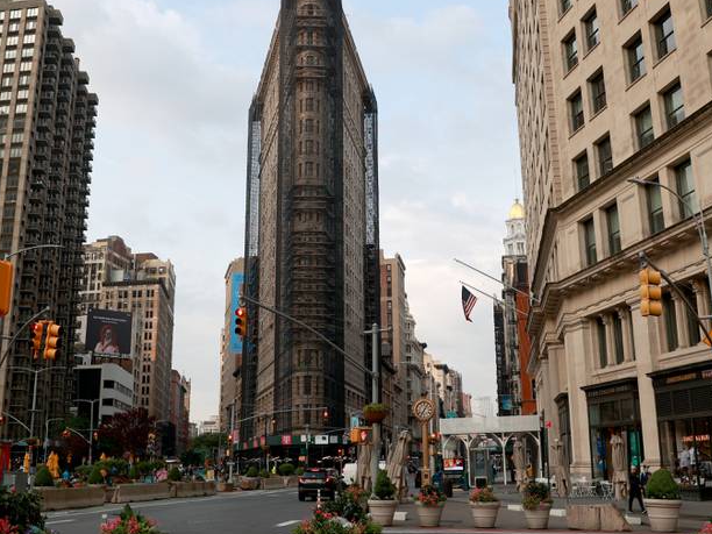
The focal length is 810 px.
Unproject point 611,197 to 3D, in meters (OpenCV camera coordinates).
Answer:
(12.53, -3.42, 39.34)

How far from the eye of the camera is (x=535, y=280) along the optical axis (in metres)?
67.9

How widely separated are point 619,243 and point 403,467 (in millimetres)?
15016

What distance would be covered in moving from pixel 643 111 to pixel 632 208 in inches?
188

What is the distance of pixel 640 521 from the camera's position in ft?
82.5

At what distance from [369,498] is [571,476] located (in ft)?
64.2

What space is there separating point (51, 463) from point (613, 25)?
41014 millimetres

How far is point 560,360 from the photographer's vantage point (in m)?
51.5

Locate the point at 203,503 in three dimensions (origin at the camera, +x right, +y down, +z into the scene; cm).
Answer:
(-822, 1272, 4409)

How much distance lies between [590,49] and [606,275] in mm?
12671

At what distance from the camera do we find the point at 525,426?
186 ft

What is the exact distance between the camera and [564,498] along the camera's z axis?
3990 cm

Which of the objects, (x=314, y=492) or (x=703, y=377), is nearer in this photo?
(x=703, y=377)

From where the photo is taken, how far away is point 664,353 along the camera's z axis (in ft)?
116

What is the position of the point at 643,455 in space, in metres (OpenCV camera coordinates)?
(13.27, 8.67, 37.18)

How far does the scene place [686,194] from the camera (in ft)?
113

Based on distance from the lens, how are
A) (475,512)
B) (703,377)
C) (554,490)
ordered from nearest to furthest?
(475,512)
(703,377)
(554,490)

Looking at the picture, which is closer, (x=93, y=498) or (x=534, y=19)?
(x=93, y=498)

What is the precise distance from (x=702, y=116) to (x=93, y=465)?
128 ft

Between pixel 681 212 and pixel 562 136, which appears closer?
pixel 681 212

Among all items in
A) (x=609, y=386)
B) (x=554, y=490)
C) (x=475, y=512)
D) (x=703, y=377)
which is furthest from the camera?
(x=554, y=490)

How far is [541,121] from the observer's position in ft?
176

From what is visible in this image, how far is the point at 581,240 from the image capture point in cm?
4308
